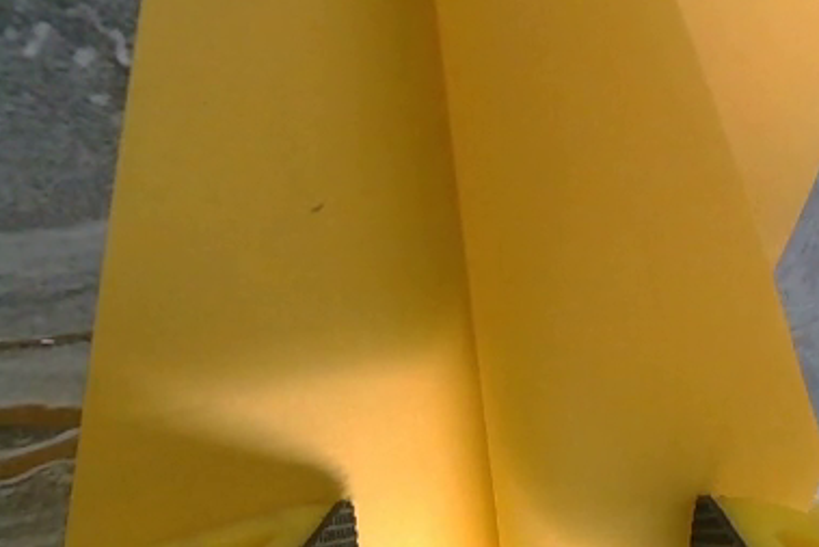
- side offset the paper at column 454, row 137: 0.6 cm left.
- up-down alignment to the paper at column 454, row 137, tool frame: 4.5 cm up.
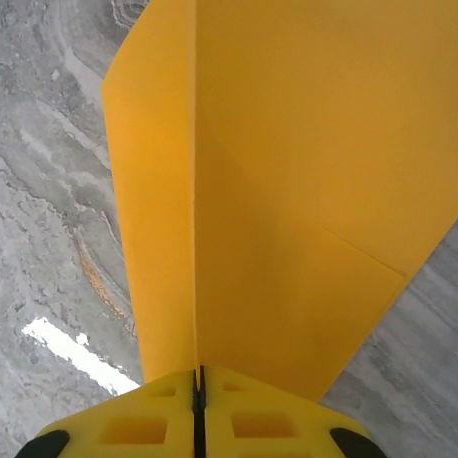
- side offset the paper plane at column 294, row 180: 2.3 cm right.
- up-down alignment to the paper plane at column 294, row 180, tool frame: 4.5 cm up.
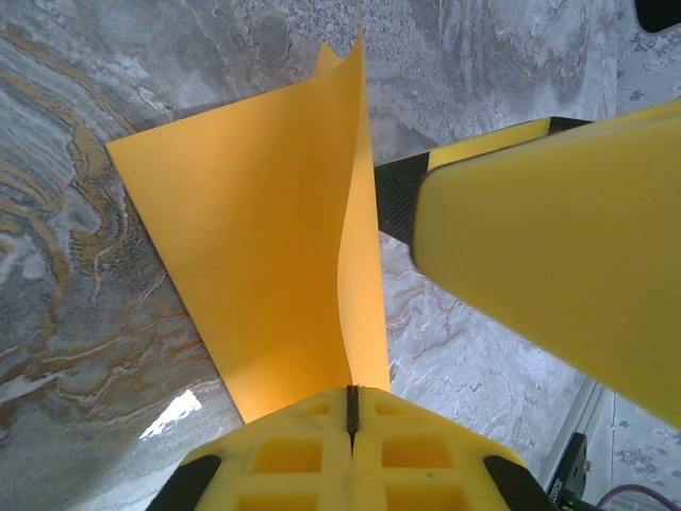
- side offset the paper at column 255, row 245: 2.4 cm left.
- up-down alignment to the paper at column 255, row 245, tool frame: 2.9 cm up.
